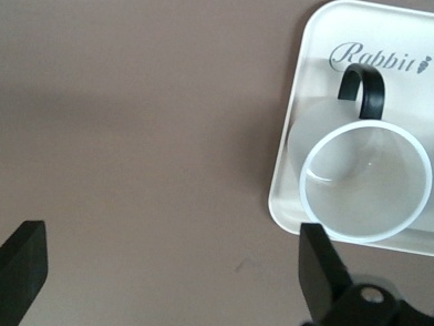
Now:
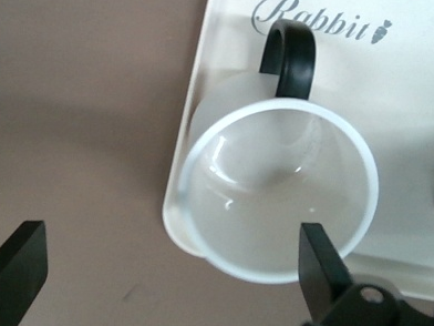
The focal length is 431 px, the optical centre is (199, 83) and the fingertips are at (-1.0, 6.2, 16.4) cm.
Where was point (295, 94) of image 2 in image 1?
[372, 116]
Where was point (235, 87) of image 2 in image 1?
[323, 111]
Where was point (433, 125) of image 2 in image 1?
out of view
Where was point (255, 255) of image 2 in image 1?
[346, 227]
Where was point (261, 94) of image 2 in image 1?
[347, 117]
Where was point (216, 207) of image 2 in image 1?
[312, 196]
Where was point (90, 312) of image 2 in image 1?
[210, 281]
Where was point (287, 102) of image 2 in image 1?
[367, 122]
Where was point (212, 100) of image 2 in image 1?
[307, 121]
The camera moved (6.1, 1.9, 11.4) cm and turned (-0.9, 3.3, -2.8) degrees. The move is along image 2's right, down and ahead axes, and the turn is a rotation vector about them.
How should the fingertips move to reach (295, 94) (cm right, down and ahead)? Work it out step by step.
In image 1: (372, 116)
Lens distortion: small
With the camera's turn undone = (372, 116) rotated by (0.9, -3.3, 2.8) degrees = (342, 116)
Parallax in x = 342 − 295 = 47 px
Pixels from centre = 342 − 199 = 143 px
Depth = (focal length × move right − pixels from centre × move ahead) ÷ parallax = (431 × 6.1 − 143 × 11.4) ÷ 47 = (2629.1 − 1630.2) ÷ 47 = 998.9 ÷ 47 = 21.3 cm
Right of the camera = (x − centre x) × depth ÷ focal length = (295 − 199) × 21.3 ÷ 431 = 4.7 cm
Down from the camera = (y − centre y) × depth ÷ focal length = (94 − 83) × 21.3 ÷ 431 = 0.5 cm
From the fingertips = (right, down, depth) − fingertips = (4.7, 0.5, 21.3) − (-1.0, 6.2, 16.4) = (5.7, -5.7, 4.9) cm
Would the fingertips close on that exact spot? no
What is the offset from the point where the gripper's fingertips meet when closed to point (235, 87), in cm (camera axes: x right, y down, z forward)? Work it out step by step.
In image 1: (323, 111)
Lens distortion: small
With the camera's turn undone = (323, 111) rotated by (0.9, -3.3, 2.8) degrees = (295, 109)
Parallax in x = 295 − 235 = 60 px
Pixels from centre = 295 − 199 = 96 px
Depth = (focal length × move right − pixels from centre × move ahead) ÷ parallax = (431 × 6.1 − 96 × 11.4) ÷ 60 = (2629.1 − 1094.4) ÷ 60 = 1534.7 ÷ 60 = 25.6 cm
Right of the camera = (x − centre x) × depth ÷ focal length = (235 − 199) × 25.6 ÷ 431 = 2.1 cm
Down from the camera = (y − centre y) × depth ÷ focal length = (87 − 83) × 25.6 ÷ 431 = 0.2 cm
From the fingertips = (right, down, depth) − fingertips = (2.1, 0.2, 25.6) − (-1.0, 6.2, 16.4) = (3.1, -6.0, 9.2) cm
Would the fingertips close on that exact spot? no
